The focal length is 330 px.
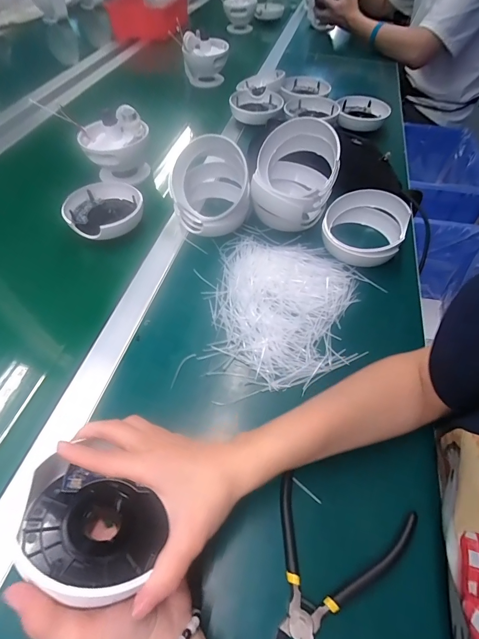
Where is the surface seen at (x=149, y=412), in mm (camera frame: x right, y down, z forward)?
(-96, 99, 355)

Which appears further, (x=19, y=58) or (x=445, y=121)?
(x=19, y=58)

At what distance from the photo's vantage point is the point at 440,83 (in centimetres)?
104.6

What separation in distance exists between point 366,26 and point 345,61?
0.126 meters

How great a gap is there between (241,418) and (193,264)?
0.768 ft

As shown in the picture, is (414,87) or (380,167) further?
(414,87)

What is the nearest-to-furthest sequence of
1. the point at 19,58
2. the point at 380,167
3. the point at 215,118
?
the point at 380,167 → the point at 215,118 → the point at 19,58

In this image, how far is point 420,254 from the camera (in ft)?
1.593

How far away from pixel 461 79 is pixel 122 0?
108.6 cm

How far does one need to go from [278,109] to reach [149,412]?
26.75 inches

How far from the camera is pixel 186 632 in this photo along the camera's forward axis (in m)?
0.214

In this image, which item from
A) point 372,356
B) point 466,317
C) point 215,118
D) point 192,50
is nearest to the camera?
point 466,317

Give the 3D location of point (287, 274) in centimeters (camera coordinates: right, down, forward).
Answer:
(6.7, -6.2, 46.0)

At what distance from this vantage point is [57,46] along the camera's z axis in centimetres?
124.4

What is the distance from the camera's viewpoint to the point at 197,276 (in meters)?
0.468

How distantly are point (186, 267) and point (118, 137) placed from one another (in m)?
0.302

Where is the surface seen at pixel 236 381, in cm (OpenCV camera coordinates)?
(-0.3, 7.0, 37.8)

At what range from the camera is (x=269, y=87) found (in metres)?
0.753

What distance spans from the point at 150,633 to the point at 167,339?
0.880 feet

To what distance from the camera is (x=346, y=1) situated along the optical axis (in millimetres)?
1066

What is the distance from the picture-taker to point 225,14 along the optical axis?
115.5cm

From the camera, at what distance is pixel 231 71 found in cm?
94.2

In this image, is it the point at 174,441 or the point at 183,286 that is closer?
the point at 174,441
